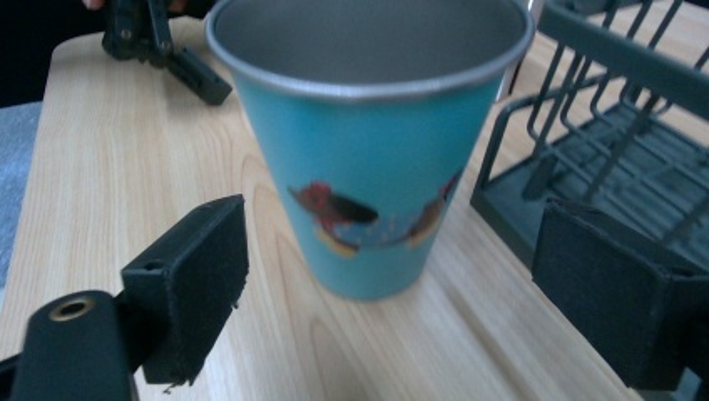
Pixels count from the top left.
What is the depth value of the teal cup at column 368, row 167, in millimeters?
92
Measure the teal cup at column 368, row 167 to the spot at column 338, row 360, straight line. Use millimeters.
90
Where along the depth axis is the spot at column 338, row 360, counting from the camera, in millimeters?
145
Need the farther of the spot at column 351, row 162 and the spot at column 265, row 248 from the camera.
spot at column 265, row 248
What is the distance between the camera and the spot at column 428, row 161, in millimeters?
95
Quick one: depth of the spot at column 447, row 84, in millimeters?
78
